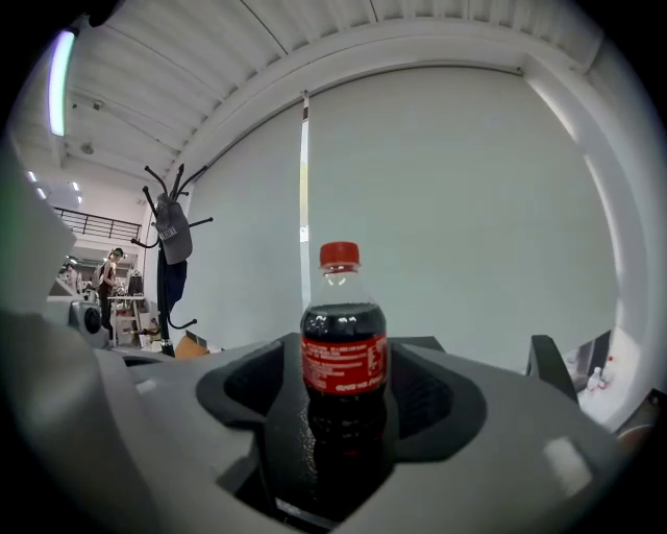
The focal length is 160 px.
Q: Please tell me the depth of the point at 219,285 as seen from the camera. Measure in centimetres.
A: About 95.6 centimetres from the camera.
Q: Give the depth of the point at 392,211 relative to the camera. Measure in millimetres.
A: About 568 millimetres from the camera.
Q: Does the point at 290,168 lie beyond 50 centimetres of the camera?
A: Yes
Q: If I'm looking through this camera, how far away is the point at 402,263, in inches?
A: 21.3 inches from the camera.
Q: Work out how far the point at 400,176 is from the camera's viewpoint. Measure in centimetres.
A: It's about 56.1 centimetres away.
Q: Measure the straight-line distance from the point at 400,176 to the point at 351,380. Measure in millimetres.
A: approx 697 millimetres
